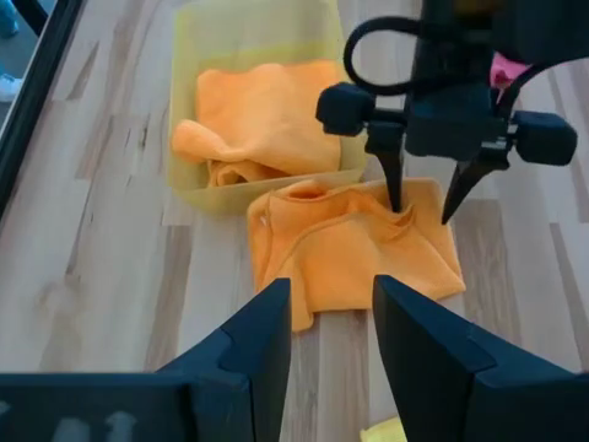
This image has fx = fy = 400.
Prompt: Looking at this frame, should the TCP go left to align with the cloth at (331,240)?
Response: No

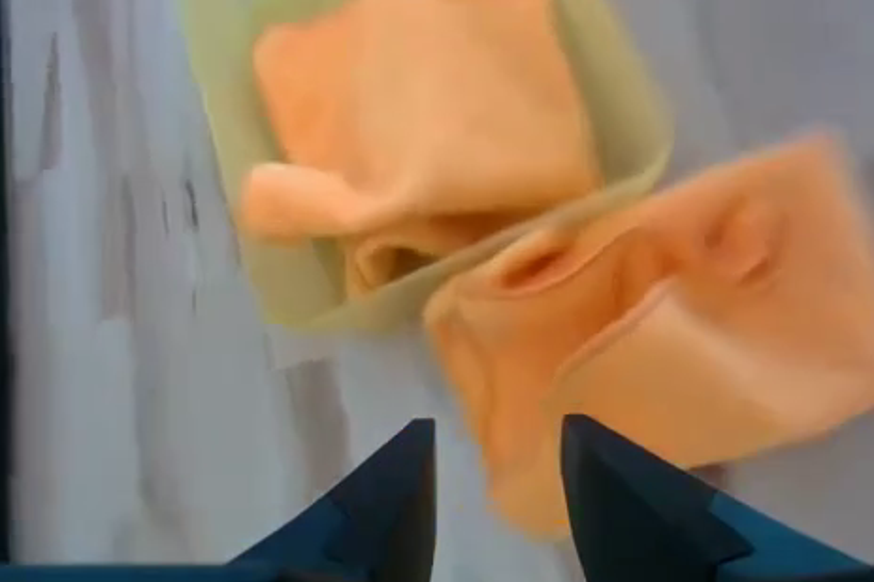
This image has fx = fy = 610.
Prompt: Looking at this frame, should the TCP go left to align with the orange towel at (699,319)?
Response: No

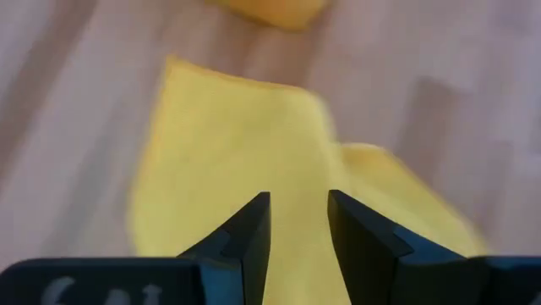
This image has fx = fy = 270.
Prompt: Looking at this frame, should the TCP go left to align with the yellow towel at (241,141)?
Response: Yes

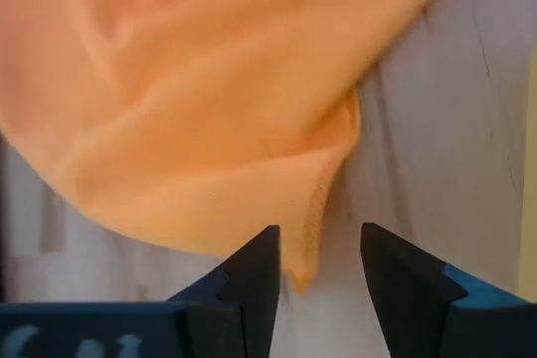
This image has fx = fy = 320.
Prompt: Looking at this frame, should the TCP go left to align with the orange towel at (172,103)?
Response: Yes

